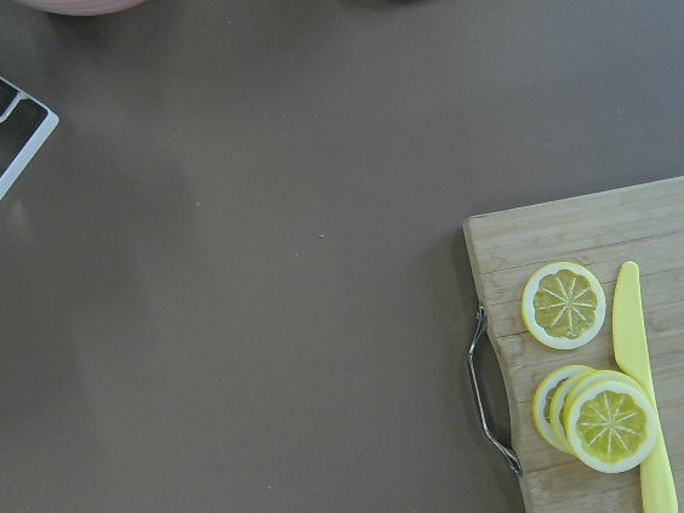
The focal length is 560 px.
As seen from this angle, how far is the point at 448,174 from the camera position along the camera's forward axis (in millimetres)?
406

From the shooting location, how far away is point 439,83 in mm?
414

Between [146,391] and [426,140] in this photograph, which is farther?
[426,140]

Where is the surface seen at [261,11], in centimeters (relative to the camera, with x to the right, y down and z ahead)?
(-5.9, -17.9, 41.1)

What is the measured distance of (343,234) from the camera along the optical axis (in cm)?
39.7

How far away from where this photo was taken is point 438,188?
0.405 meters

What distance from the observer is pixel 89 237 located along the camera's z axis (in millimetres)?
385

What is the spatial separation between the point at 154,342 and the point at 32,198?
132 millimetres

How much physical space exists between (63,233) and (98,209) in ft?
0.094

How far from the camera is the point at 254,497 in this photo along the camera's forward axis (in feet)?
1.223

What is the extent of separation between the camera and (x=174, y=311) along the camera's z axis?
15.09 inches

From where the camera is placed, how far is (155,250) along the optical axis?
38.7 centimetres

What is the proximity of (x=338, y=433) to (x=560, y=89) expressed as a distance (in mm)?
296

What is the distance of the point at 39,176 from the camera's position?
0.388 meters

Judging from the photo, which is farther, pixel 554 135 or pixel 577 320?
pixel 554 135

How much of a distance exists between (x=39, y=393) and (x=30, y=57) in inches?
9.25

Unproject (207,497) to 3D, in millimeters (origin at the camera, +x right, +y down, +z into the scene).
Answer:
(-88, 159, 371)

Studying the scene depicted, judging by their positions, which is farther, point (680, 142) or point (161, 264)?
point (680, 142)

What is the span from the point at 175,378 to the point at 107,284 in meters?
0.080

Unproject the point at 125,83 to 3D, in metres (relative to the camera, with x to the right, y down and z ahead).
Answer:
(-0.154, -0.124, 0.399)

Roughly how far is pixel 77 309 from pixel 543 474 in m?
0.329
